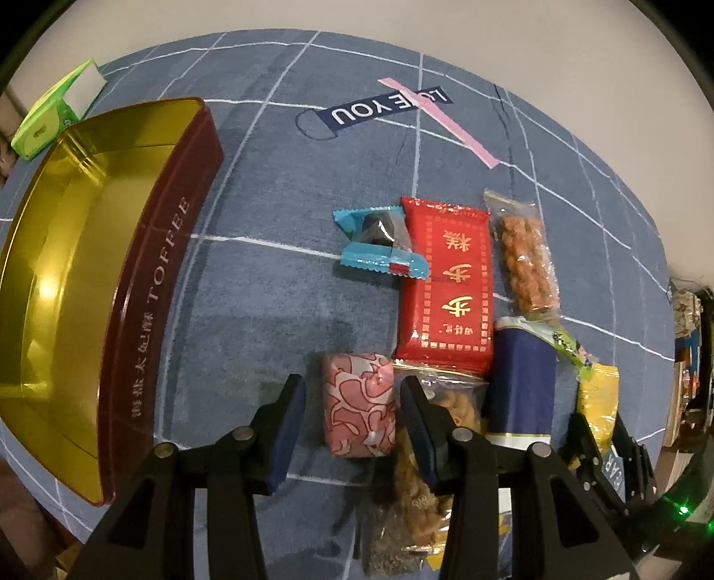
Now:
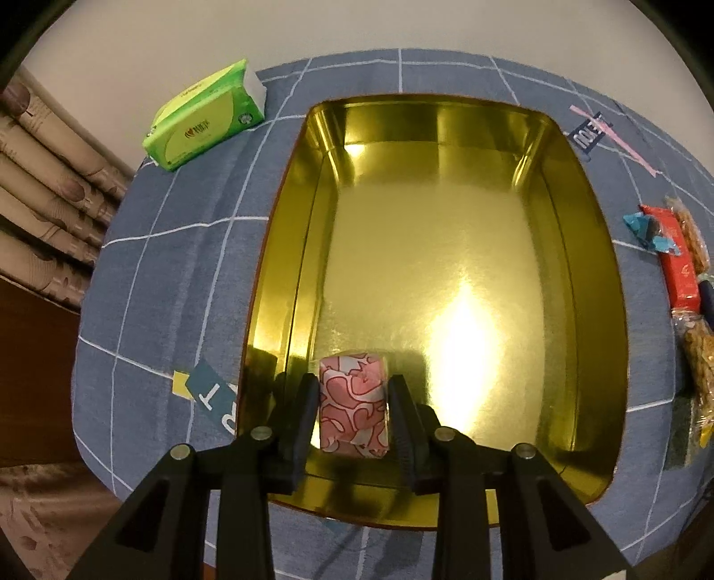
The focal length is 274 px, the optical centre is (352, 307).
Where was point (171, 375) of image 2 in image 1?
out of view
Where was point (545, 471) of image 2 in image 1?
on the gripper
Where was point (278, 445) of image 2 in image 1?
on the gripper
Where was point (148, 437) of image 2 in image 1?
out of view
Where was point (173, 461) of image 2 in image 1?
on the gripper
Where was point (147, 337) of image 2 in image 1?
out of view
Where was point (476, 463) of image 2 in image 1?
on the gripper
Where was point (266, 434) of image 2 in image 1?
on the gripper
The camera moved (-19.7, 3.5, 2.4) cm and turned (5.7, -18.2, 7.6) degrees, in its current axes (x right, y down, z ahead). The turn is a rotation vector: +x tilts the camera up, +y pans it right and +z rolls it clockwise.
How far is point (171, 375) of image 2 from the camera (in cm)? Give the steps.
In image 1: out of view, so can't triangulate
Depth ≈ 16.6 cm
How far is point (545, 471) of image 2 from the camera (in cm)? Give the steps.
In image 1: it moves with the camera, so can't triangulate
Depth ≈ 4.9 cm
